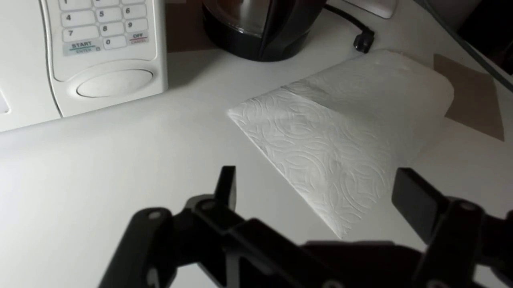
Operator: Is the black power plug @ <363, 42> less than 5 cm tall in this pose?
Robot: Yes
